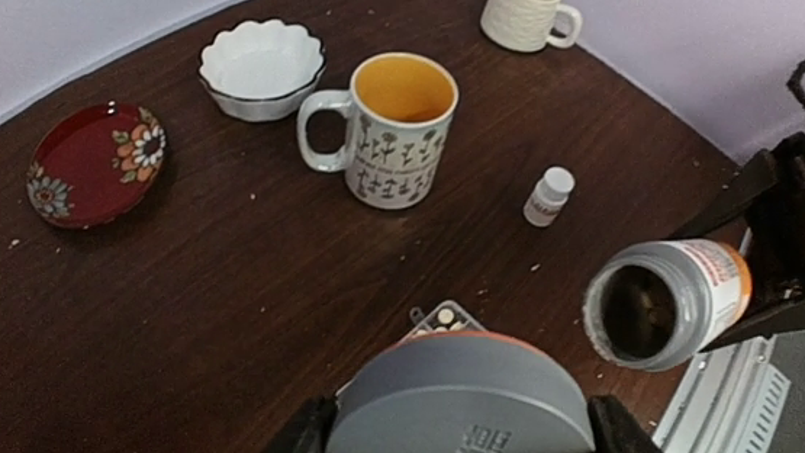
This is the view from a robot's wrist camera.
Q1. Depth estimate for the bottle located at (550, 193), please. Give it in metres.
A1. 0.446 metres

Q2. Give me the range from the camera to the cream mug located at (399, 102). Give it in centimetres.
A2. 43.8 centimetres

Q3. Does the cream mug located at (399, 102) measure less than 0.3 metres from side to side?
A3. yes

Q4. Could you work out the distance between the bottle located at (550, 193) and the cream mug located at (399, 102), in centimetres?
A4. 16.2 centimetres

